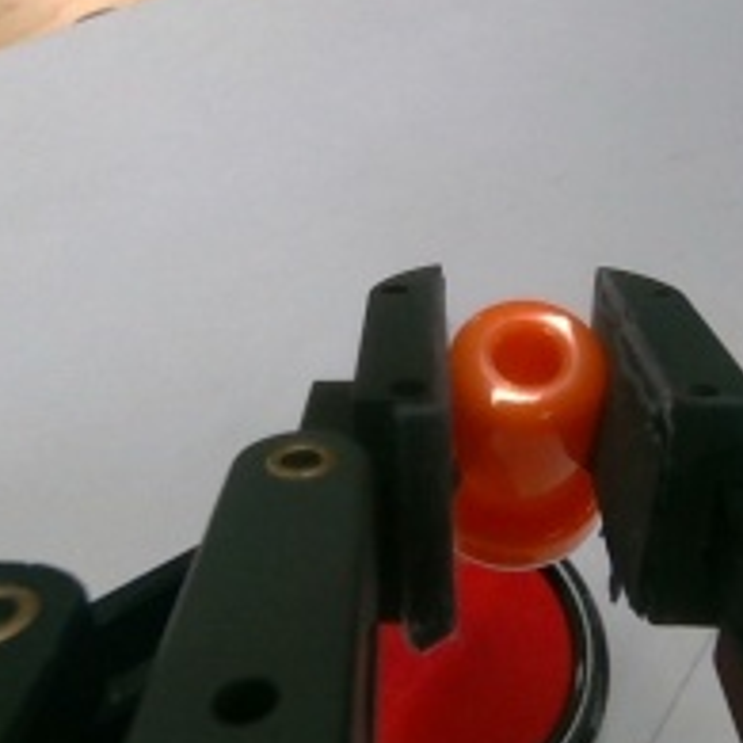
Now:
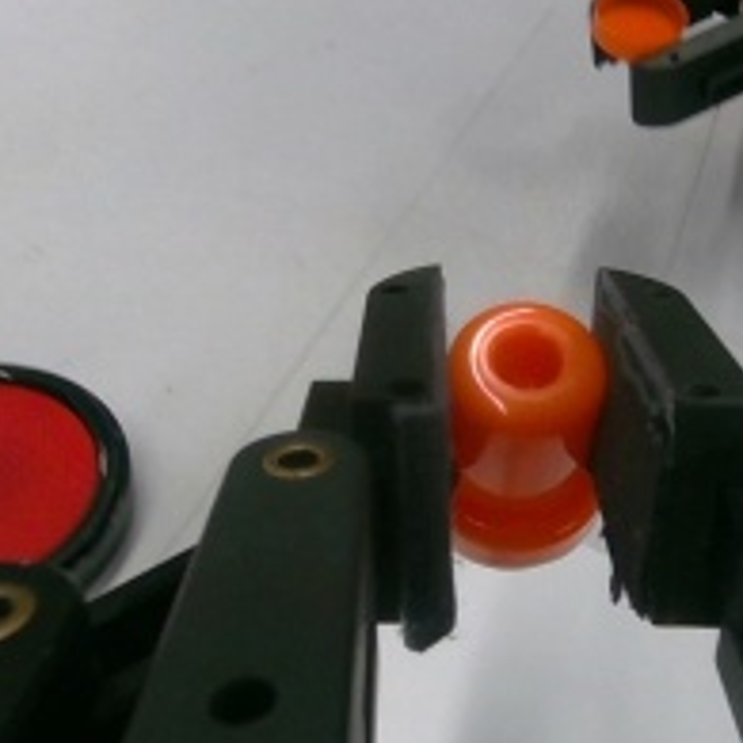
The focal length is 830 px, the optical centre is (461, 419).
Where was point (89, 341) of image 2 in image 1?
hidden
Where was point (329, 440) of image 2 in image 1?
on the gripper
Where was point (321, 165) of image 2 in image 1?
out of view
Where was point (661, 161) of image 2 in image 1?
out of view
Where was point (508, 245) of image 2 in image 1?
out of view
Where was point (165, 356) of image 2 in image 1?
hidden
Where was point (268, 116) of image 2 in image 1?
[696, 214]
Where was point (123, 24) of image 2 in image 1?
[537, 102]
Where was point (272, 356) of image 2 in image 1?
hidden
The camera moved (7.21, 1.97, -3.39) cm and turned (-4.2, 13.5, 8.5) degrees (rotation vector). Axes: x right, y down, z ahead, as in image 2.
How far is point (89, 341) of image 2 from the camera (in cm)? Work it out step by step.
In image 1: hidden, so can't triangulate
Depth by eye ≈ 22.6 cm
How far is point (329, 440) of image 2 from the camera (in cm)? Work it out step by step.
In image 1: it moves with the camera, so can't triangulate
Depth by eye ≈ 7.3 cm
